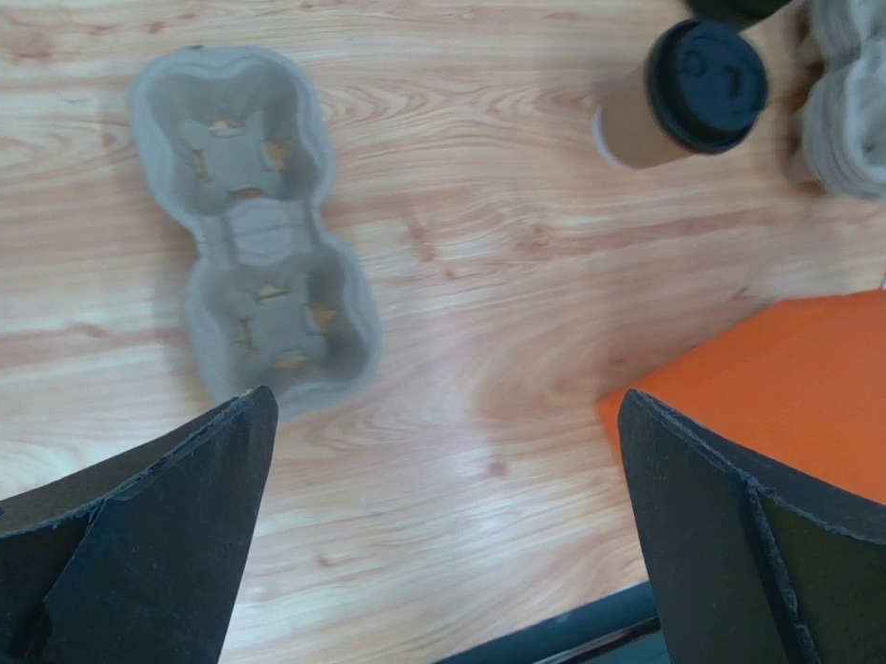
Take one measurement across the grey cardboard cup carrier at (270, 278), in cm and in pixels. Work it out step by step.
True size ≈ 21.3 cm
Edges: (205, 48), (307, 410)
Apparent size = √((307 − 205)² + (410 − 48)²) = 376 px
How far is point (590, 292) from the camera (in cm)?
47.0
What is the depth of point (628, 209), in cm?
48.6
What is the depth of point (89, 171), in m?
0.36
